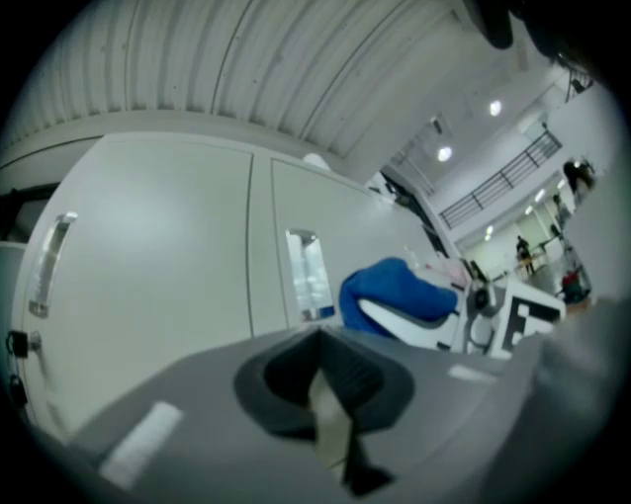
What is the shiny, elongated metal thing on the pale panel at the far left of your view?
A cabinet or drawer handle.
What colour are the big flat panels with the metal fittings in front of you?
They are a pale off-white.
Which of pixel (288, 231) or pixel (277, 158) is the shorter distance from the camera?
Pixel (288, 231)
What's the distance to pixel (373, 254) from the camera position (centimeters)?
Approximately 24.1 cm
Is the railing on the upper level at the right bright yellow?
No, it's dark.
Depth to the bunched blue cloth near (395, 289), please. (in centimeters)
Approximately 11.9 cm
